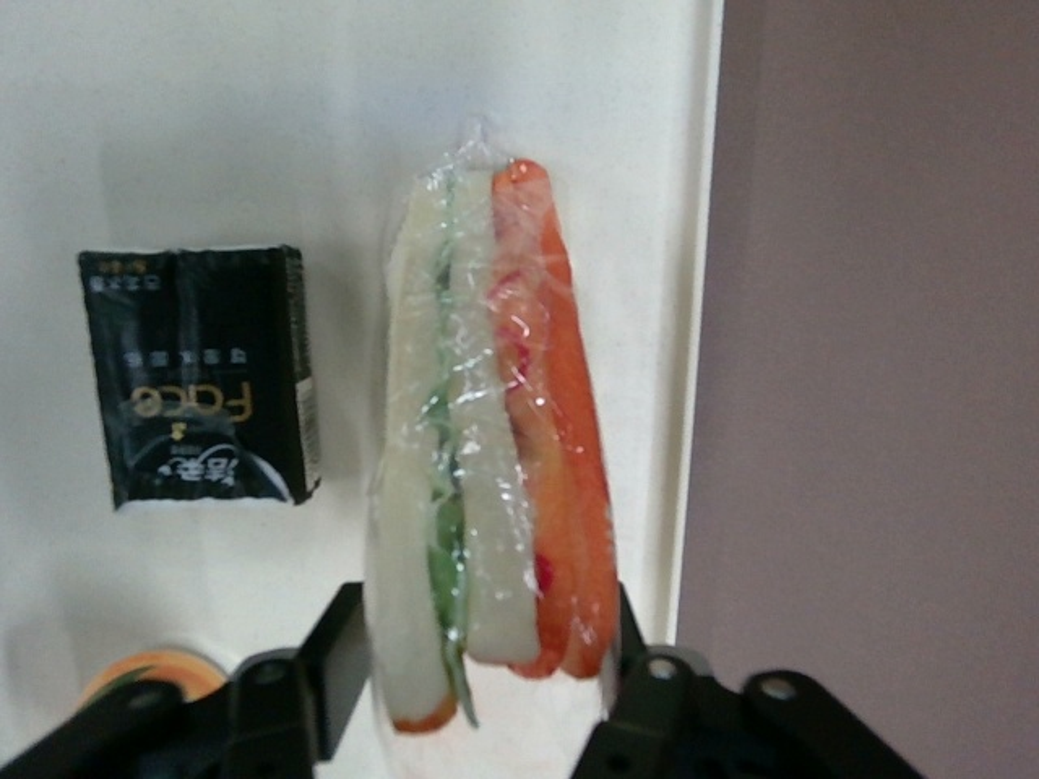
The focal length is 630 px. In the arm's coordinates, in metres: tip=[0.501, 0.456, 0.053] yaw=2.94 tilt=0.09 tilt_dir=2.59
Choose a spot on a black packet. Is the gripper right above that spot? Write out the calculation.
Black packet: at (200, 341)
Where the gripper would land: (484, 521)
Error right in the picture ≈ -0.074 m
Error up in the picture ≈ 0.066 m
Picture right, in the arm's axes = (cos(yaw), sin(yaw)) = (cos(2.94), sin(2.94)) = (-0.980, 0.200)
Picture up, in the arm's axes = (-sin(yaw), cos(yaw)) = (-0.200, -0.980)
Move = error right * picture right + error up * picture up = -0.074 * (-0.980, 0.200) + 0.066 * (-0.200, -0.980) = (0.059, -0.079) m
New position = tip + move = (0.501, 0.456) + (0.059, -0.079) = (0.560, 0.377) m
Length of the move = sqrt(0.059^2 + (-0.079)^2) = 0.099 m
Lined up (within 0.02 m)? 0.099 >= 0.02, so no
